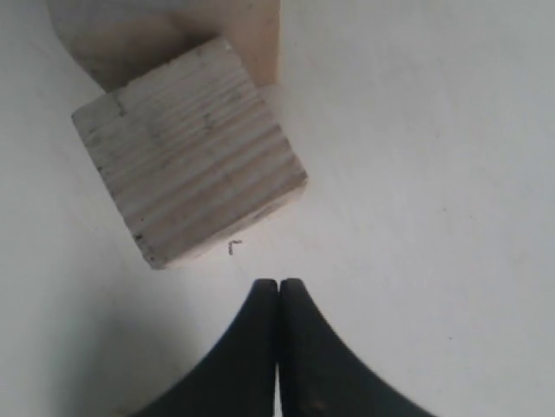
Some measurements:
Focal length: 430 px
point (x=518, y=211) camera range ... 165 millimetres
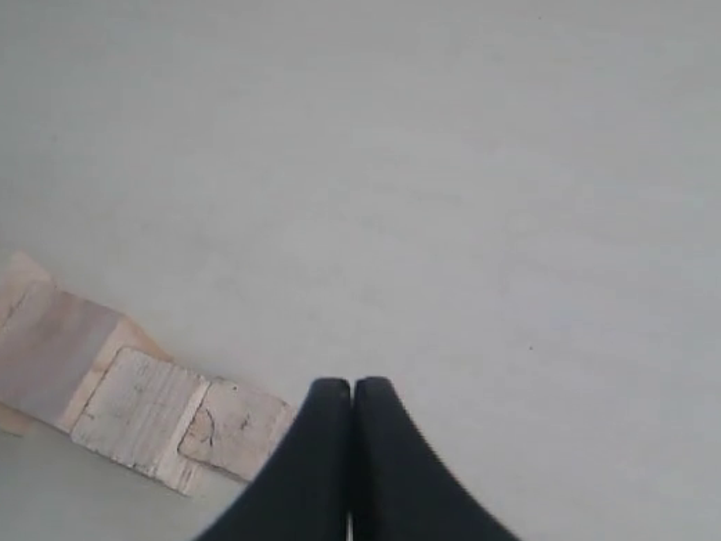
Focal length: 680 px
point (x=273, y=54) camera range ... 488 millimetres
